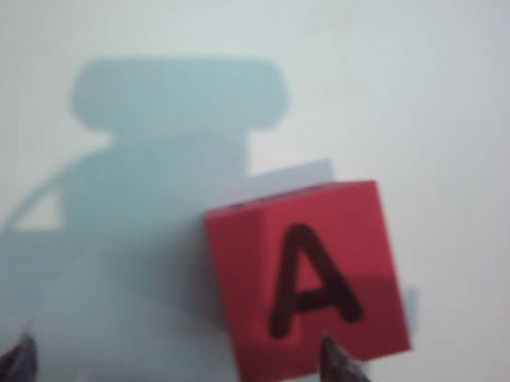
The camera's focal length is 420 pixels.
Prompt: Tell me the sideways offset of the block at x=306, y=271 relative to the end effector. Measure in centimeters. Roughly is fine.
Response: Close to 3 centimeters right.

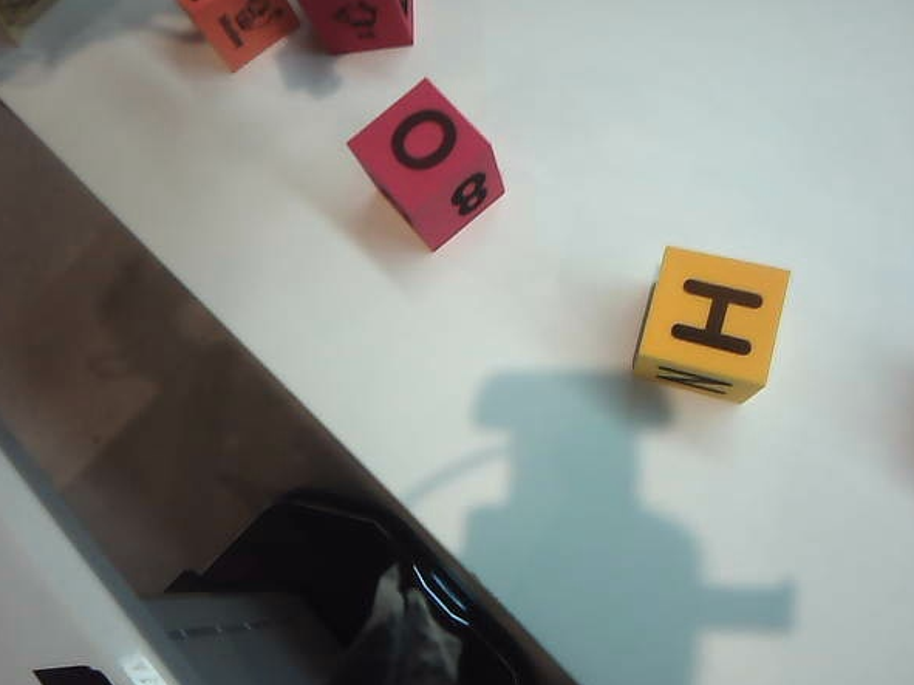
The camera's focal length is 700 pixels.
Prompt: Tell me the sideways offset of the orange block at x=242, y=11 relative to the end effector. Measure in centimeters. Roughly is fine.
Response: Close to 12 centimeters left.

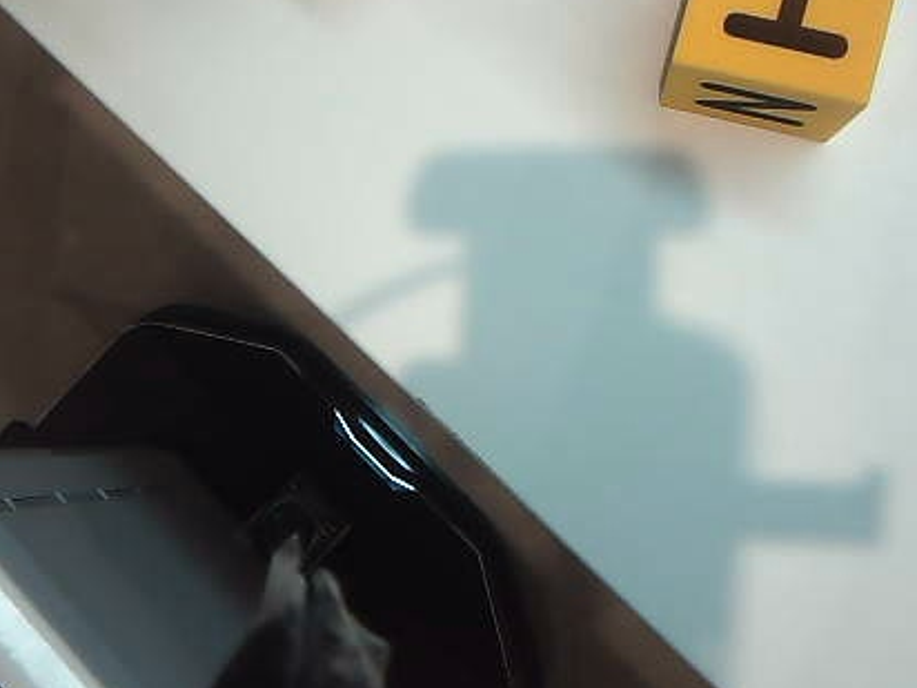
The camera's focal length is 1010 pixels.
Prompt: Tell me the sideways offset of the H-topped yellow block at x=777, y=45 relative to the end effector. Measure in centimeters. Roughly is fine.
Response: Close to 10 centimeters right.

